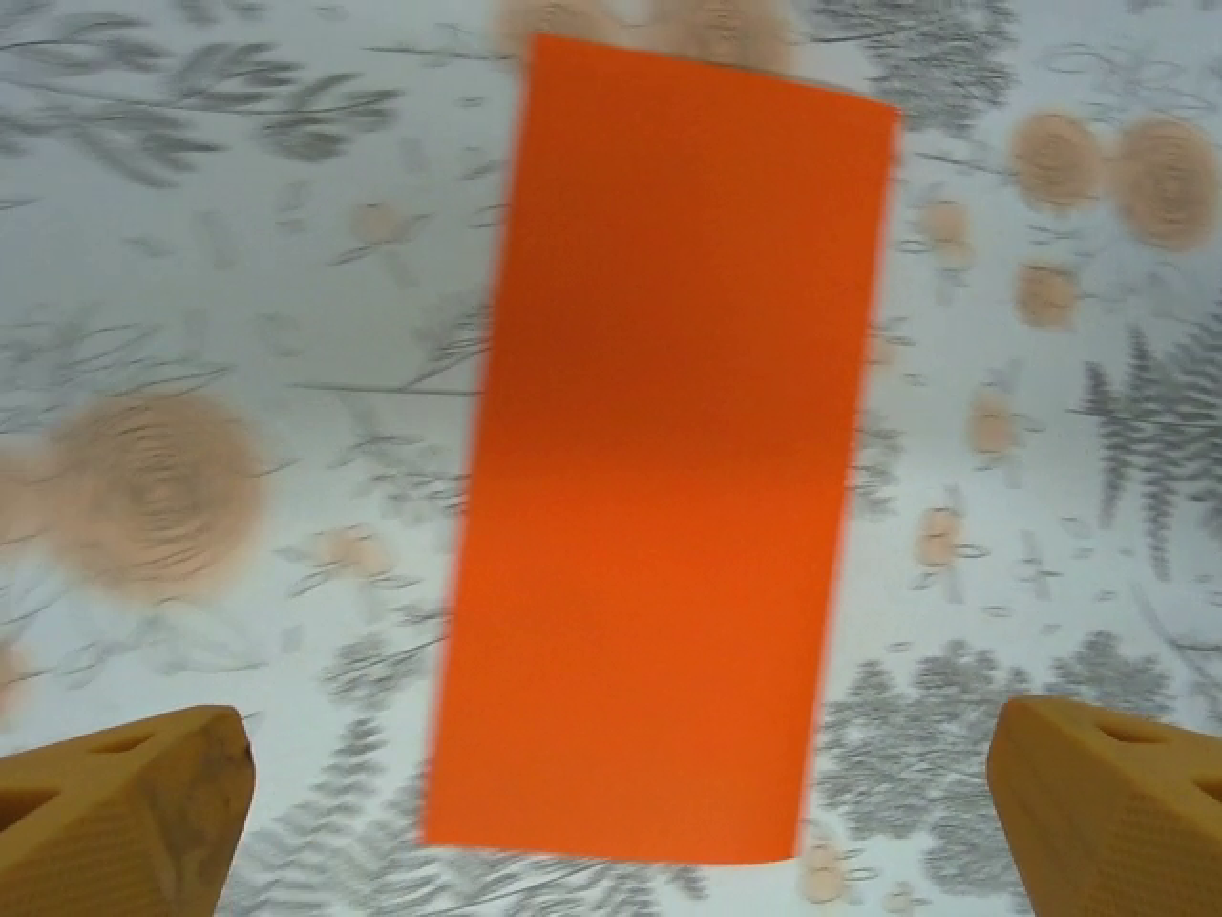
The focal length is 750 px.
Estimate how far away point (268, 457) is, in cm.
17.0
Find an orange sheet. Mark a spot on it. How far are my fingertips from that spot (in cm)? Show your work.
Where the fingertips would meet: at (618, 739), depth ≈ 9.3 cm
Orange sheet: at (642, 587), depth ≈ 19.0 cm
Ahead = object depth - fingertip depth = 19.0 - 9.3 = 9.7 cm
Right of the fingertips ≈ 0.8 cm
Down from the fingertips ≈ -0.2 cm
Total distance = sqrt(ahead^2 + right^2 + down^2) = sqrt(9.7^2 + 0.8^2 + (-0.2)^2) = 9.7 cm
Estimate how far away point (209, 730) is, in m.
0.086
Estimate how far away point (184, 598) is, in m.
0.167
